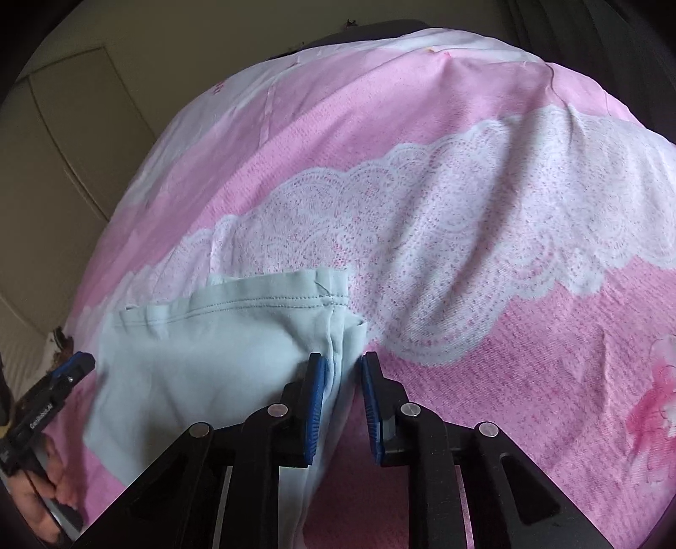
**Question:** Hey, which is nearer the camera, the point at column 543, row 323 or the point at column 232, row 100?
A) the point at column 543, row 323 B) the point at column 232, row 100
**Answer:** A

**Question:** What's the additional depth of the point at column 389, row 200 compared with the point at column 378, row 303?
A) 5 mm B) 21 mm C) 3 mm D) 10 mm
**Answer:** B

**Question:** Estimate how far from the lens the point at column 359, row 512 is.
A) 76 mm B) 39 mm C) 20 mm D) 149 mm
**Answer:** A

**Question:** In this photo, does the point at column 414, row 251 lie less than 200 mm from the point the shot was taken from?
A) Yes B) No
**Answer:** A

